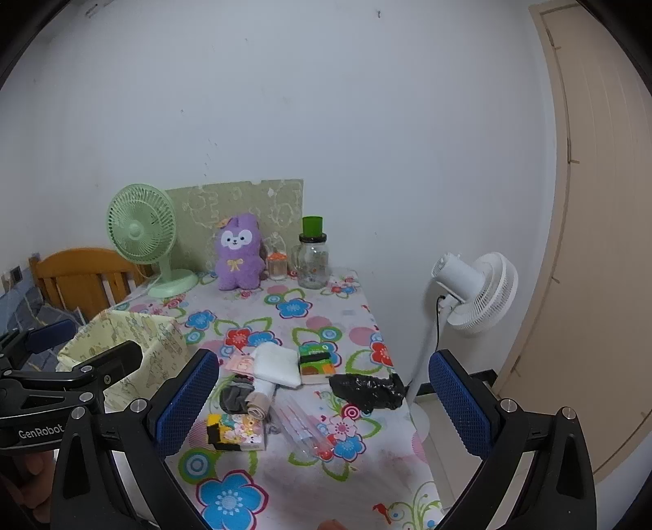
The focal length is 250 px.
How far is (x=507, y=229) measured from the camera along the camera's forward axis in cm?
79.8

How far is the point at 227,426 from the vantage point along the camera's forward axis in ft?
0.855

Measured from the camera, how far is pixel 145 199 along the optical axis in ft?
1.523

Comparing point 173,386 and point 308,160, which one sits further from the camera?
point 308,160

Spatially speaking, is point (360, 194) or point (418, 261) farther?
point (418, 261)

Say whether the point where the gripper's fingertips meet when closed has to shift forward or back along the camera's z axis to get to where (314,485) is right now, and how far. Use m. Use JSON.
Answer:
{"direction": "forward", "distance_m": 0.086}

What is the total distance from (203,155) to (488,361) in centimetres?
159.2

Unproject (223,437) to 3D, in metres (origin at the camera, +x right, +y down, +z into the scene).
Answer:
(-0.124, 0.193, 0.245)

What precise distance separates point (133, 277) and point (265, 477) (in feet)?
2.896

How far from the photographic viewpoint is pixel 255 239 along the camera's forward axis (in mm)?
677

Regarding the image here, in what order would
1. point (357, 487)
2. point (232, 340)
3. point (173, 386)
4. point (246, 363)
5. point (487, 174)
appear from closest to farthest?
point (173, 386) < point (357, 487) < point (246, 363) < point (232, 340) < point (487, 174)

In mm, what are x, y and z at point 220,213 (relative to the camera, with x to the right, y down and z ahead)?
(-323, -203, 712)

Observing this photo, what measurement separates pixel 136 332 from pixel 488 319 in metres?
0.829

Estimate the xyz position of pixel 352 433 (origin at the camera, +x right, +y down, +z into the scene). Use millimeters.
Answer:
(37, 204, 286)

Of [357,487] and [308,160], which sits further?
[308,160]

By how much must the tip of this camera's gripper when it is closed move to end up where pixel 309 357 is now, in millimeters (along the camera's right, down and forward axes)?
(-26, 91, 265)

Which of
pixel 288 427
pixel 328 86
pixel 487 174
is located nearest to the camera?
pixel 288 427

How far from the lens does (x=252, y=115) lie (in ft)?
1.960

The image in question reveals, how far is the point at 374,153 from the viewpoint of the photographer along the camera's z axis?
0.673 meters

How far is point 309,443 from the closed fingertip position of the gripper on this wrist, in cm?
20.4

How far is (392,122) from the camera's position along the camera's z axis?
63.4cm

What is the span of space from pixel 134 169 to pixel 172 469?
0.861 meters

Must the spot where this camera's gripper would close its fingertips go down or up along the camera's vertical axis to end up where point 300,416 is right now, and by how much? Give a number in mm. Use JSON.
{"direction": "down", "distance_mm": 141}

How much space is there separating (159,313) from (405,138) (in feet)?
2.809

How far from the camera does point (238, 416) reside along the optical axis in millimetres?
276

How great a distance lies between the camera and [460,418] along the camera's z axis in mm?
73

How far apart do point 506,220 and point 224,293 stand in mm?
1036
